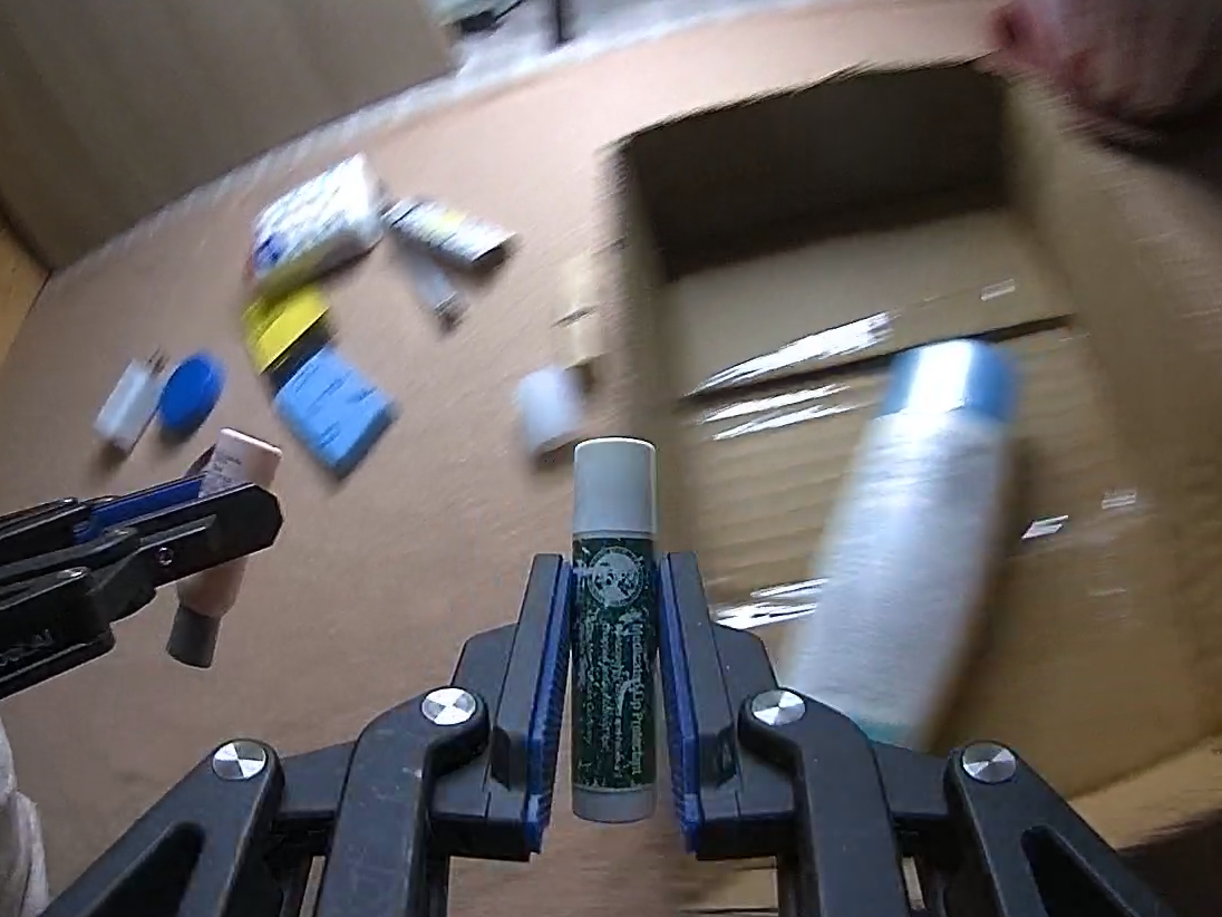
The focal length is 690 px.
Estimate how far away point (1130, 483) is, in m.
0.180
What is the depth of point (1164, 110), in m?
0.230
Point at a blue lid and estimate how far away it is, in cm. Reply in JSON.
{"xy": [952, 375], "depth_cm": 19.4}
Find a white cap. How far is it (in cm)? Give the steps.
Position in the image: (611, 471)
Edges: (615, 533), (616, 438)
Size in pixels = sqrt((616 - 615)^2 + (533 - 438)^2) = 95 px
Real size ≈ 1.7 cm
Depth = focal length * real size / size in pixels = 690 * 1.7 / 95 = 12.3 cm
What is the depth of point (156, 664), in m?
0.268
